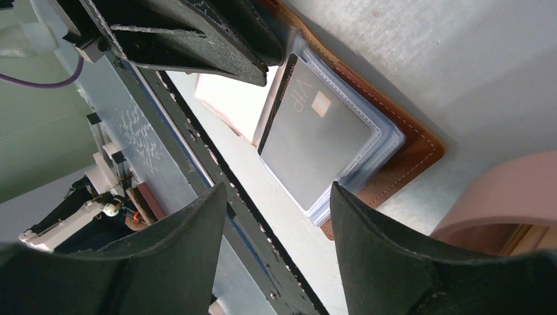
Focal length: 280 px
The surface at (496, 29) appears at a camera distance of 84 mm.
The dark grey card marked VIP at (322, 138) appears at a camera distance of 145 mm.
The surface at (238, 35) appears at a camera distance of 134 mm.
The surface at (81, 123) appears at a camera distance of 1483 mm.
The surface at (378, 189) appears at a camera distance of 142 mm.
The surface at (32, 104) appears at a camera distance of 1219 mm.
